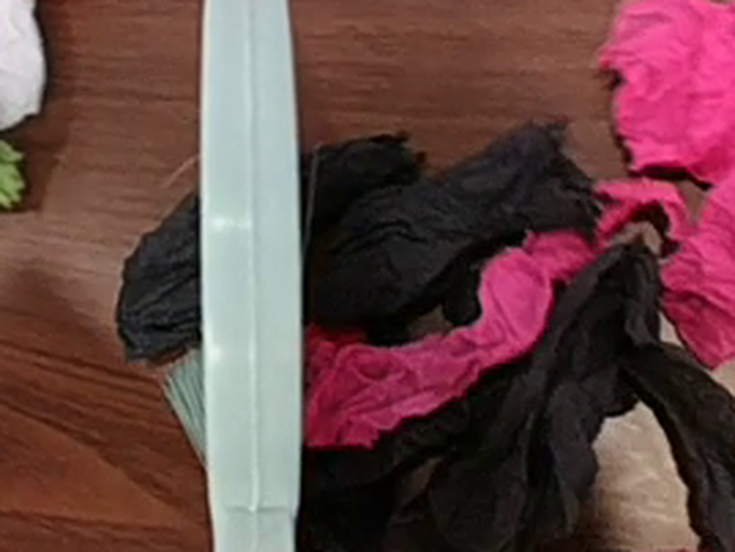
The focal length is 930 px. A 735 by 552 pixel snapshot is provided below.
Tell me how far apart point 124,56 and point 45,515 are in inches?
4.88

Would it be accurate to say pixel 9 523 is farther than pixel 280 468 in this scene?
Yes

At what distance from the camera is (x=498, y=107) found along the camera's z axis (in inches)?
8.34

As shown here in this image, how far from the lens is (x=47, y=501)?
0.711ft

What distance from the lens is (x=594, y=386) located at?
0.169 metres

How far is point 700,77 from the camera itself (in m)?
0.189

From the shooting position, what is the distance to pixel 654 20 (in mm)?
195

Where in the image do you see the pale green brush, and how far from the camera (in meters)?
(250,280), 0.090 meters

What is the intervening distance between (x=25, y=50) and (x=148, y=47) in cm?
3.4

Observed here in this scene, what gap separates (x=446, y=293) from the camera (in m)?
0.188

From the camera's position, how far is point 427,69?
218mm

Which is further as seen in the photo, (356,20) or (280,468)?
(356,20)

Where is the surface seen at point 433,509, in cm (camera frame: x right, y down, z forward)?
(1.3, 4.3, 16.8)

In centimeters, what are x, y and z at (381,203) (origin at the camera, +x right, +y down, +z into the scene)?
(0.3, -1.4, 18.0)

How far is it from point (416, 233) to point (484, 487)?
1.95 inches

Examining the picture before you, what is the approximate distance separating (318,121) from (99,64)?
0.068 metres

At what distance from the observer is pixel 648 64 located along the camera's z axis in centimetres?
19.4

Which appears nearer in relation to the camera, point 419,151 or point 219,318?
point 219,318
